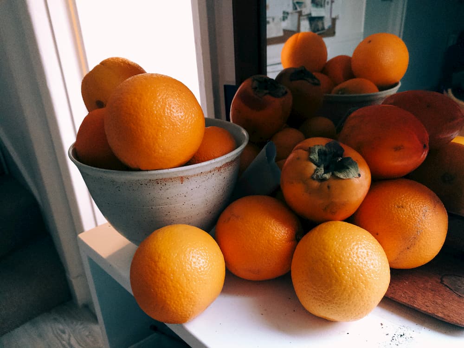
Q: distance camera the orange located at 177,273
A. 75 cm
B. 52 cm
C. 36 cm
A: C. 36 cm
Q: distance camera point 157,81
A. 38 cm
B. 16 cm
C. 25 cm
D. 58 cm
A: A. 38 cm
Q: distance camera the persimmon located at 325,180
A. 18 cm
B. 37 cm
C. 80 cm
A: B. 37 cm
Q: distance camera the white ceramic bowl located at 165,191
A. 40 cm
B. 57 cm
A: A. 40 cm
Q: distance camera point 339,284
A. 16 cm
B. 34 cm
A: B. 34 cm
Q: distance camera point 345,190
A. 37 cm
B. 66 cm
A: A. 37 cm
